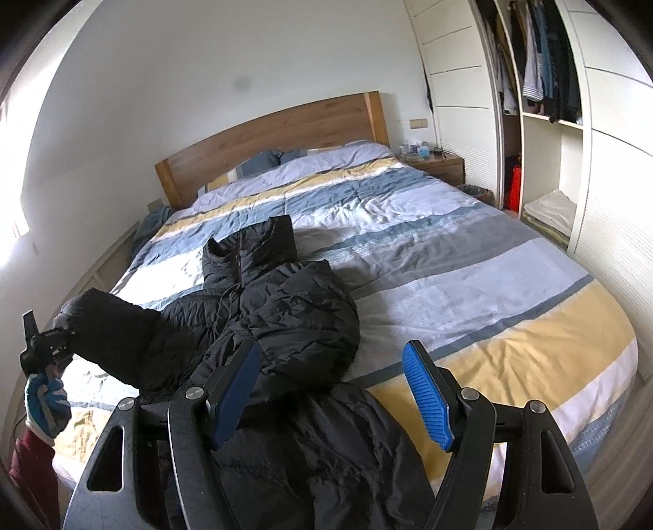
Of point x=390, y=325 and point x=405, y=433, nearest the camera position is point x=405, y=433.
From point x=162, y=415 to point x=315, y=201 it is 1079 mm.
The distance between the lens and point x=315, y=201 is 1073 mm.
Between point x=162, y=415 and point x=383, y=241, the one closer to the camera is point x=162, y=415.
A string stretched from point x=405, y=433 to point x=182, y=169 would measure 2103 mm.
